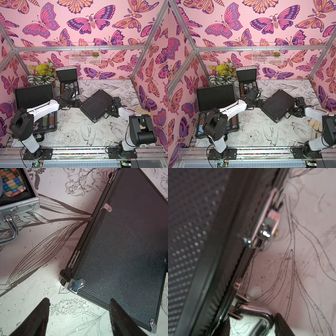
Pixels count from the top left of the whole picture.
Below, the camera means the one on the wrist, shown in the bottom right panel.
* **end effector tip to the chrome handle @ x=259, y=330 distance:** 15 mm.
